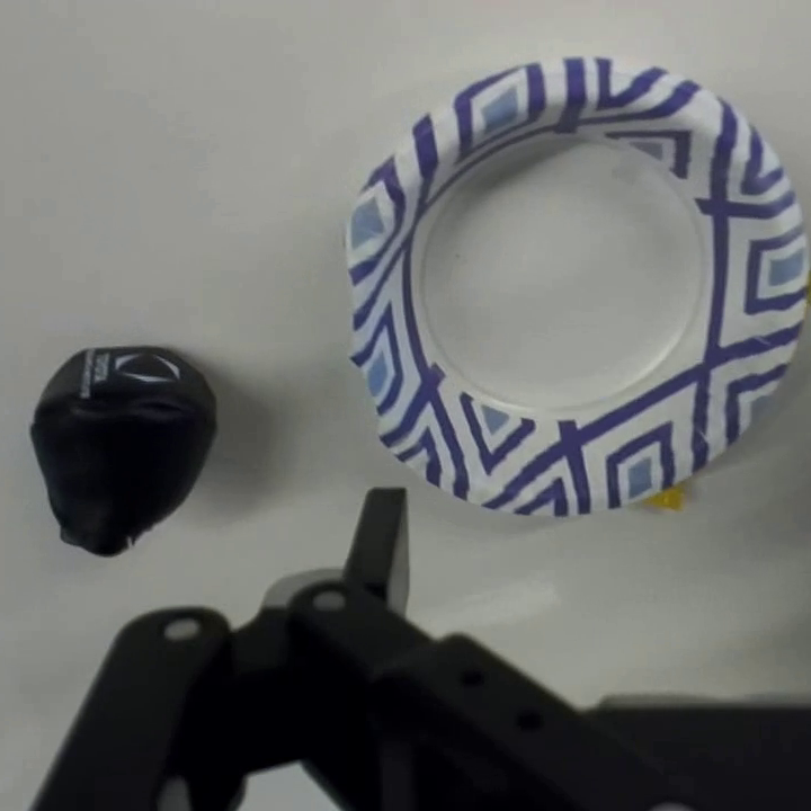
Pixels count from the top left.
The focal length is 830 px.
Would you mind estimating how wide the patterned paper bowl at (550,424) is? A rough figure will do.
Maybe 14 cm.
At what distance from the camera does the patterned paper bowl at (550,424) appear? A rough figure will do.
Approximately 31 cm.
